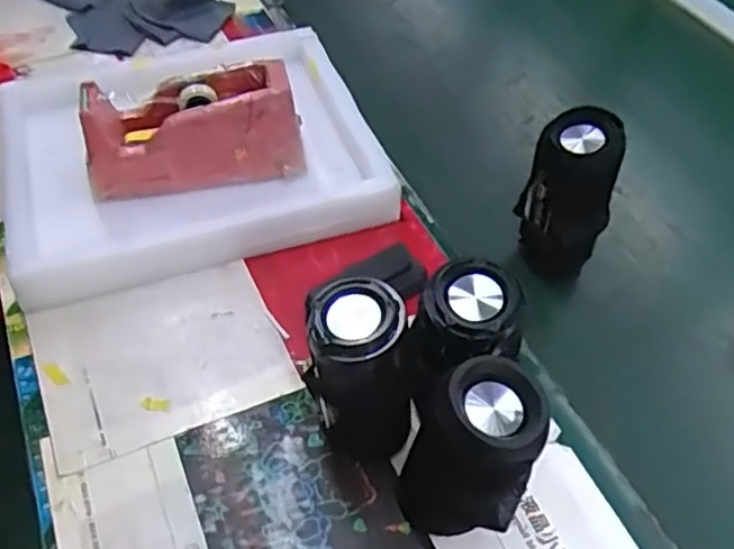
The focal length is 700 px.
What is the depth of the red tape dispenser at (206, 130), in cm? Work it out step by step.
Edge pixels: (84, 143), (298, 117)
Real span: about 20.3 cm
Apparent span = sqrt((298 - 84)^2 + (143 - 117)^2) = 216 px
Distance from the camera = focal length * real span / apparent span = 700 * 20.3 / 216 = 65.8 cm
